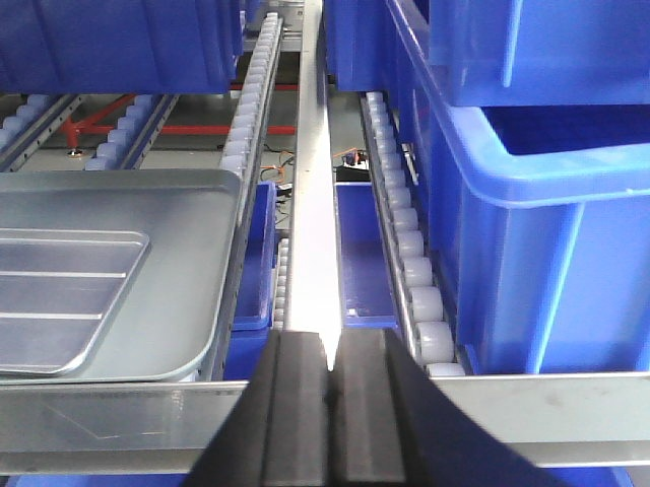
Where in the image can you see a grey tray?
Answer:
[173, 223]
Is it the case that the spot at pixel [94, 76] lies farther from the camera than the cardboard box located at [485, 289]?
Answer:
Not in the image
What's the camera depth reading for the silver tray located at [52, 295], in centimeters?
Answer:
37.6 cm
